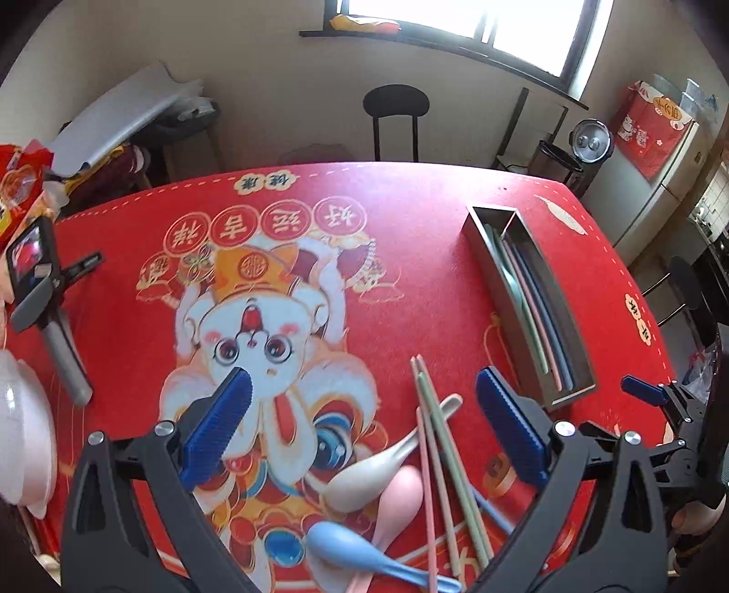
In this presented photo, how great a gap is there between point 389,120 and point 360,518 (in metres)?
1.28

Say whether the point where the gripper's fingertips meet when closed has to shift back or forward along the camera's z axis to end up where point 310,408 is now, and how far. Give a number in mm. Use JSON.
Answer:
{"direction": "forward", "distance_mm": 104}

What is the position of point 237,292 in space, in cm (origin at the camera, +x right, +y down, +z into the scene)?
(-14.2, -0.1, 29.1)

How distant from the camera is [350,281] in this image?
31.7cm

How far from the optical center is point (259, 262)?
316mm

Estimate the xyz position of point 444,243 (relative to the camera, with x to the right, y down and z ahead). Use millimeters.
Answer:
(109, -68, 370)

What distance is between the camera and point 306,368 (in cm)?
25.5

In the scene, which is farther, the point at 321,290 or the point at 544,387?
the point at 321,290

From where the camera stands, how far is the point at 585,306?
34.2 centimetres

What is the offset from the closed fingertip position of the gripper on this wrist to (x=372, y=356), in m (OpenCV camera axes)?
(0.008, 0.027, 0.139)

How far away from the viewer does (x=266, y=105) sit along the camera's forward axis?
86.8cm

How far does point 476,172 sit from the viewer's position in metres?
0.50

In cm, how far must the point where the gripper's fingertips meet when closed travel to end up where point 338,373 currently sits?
13.4

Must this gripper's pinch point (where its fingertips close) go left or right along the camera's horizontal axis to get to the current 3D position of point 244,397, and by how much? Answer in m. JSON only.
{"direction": "left", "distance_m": 0.049}

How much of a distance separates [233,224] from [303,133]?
0.89 metres

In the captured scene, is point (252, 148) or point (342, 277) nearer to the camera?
point (342, 277)

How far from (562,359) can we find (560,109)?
1.57m

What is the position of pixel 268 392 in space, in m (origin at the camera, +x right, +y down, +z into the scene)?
(-0.088, 0.091, 0.237)

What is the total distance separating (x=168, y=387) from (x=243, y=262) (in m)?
0.17

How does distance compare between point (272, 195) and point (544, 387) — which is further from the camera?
point (272, 195)

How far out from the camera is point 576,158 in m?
1.06

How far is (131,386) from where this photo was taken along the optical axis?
0.21 meters

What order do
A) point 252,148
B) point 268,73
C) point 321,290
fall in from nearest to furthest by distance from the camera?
point 321,290
point 268,73
point 252,148

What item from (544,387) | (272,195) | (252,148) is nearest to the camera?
(544,387)

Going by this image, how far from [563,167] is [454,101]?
0.58 metres

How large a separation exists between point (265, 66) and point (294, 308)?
1001mm

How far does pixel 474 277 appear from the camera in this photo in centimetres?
34.1
